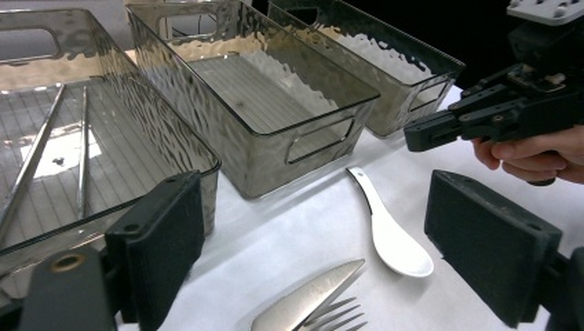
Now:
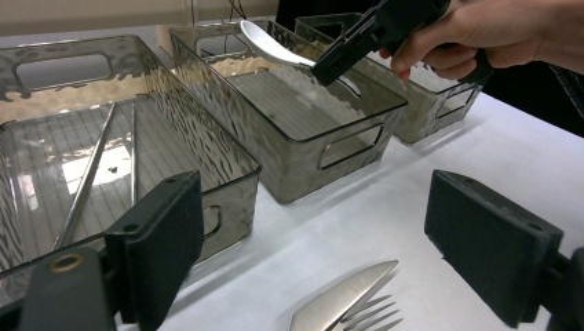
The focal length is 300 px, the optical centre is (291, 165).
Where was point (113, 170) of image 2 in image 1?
[59, 161]
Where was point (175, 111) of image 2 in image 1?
[132, 96]
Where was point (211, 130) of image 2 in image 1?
[169, 120]
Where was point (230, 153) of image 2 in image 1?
[189, 146]
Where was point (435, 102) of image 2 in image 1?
[409, 95]
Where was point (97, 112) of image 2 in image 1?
[42, 95]
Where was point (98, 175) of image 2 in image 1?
[41, 167]
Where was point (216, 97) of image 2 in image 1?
[178, 83]
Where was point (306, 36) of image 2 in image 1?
[279, 20]
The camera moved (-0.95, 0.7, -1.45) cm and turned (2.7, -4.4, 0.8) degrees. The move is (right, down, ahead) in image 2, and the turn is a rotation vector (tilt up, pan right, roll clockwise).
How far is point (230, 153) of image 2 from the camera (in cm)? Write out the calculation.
In image 1: (189, 146)
Lens distortion: small
Corrected for the turn = (189, 146) rotated by (-2.7, 4.4, -0.8) degrees = (214, 162)
Parallax in x = 214 - 230 = -16 px
Pixels from centre = 214 - 291 = -77 px
Depth = (focal length * move right - pixels from centre * move ahead) / parallax = (300 * (-0.95) - (-77) * (-1.45)) / (-16) = (-285 - 111.65) / (-16) = -396.65 / (-16) = 24.8 cm
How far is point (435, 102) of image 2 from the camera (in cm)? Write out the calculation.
In image 1: (409, 95)
Lens distortion: small
Corrected for the turn = (409, 95) rotated by (-2.7, 4.4, -0.8) degrees = (434, 106)
Parallax in y = 106 - 102 = 4 px, too small to triangulate
Depth ≈ 34.3 cm
